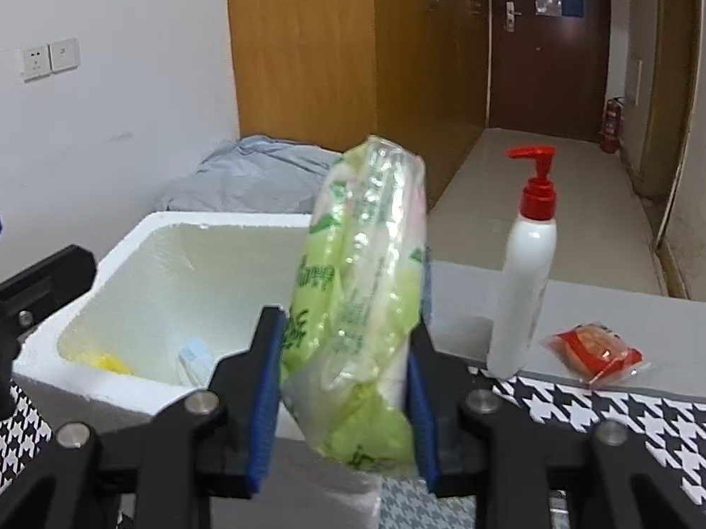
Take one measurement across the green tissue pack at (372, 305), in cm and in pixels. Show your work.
True size ≈ 3.3 cm
Edges: (290, 301), (421, 308)
Apparent size = sqrt((421 - 290)^2 + (308 - 301)^2) = 131 px
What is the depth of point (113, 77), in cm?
113.1
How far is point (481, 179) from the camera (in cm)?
267.6
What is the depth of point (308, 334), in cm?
9.9
